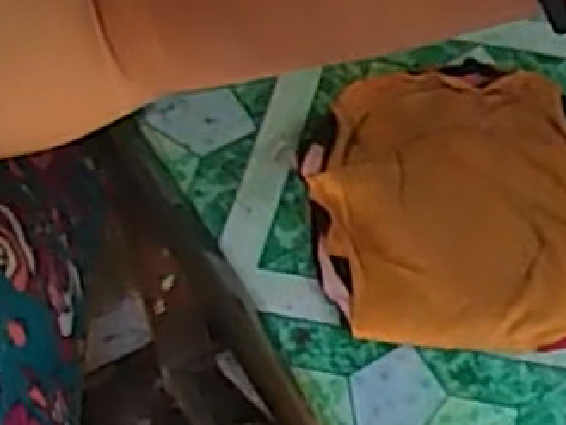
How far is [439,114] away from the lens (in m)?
0.576

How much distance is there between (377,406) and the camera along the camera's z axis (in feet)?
1.685

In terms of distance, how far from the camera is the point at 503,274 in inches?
20.61

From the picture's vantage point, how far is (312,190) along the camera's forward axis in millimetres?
546

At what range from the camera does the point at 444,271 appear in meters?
0.524

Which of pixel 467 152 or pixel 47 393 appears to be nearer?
pixel 467 152

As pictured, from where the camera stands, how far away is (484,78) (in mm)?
585

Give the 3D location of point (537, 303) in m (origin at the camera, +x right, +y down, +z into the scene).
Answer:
(0.119, 0.042, 0.518)

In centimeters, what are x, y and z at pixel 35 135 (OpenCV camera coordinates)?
(-7.8, -2.4, 35.1)

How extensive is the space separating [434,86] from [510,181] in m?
0.069

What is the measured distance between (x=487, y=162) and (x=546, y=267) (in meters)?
0.064

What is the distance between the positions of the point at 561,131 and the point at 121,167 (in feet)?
0.985

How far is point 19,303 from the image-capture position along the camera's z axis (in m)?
0.629

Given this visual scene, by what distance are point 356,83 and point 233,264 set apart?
0.389 feet

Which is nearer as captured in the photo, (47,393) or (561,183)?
(561,183)

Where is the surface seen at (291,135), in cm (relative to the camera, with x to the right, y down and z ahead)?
(0.5, -4.0, 57.9)

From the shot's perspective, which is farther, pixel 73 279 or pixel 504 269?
pixel 73 279

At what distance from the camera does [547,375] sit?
0.518 metres

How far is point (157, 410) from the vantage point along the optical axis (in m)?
1.114

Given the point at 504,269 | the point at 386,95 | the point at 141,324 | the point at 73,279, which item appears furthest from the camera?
the point at 141,324

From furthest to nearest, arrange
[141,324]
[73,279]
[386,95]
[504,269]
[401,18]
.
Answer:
[141,324], [73,279], [386,95], [504,269], [401,18]

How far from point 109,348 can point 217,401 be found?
0.418 feet
